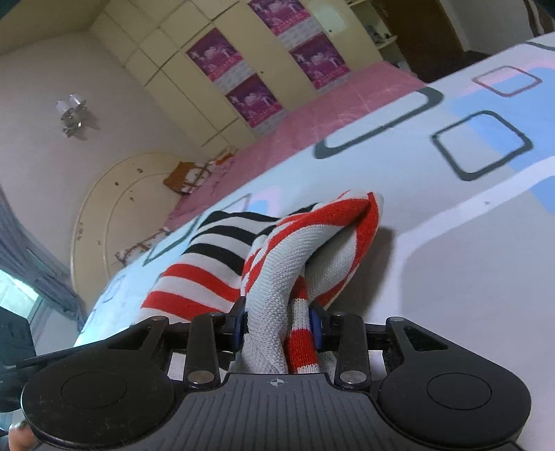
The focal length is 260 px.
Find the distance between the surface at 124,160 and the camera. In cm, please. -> 166.1 centimetres, roughly.
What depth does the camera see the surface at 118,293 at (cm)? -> Its depth is about 67.8 centimetres.
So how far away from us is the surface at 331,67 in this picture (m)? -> The surface at 331,67 sits about 1.964 metres away.
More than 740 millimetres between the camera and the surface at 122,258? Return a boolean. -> True
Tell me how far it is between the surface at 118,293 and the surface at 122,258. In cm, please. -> Straight line: 84.8 centimetres.
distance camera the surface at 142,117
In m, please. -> I'd estimate 2.005 metres.
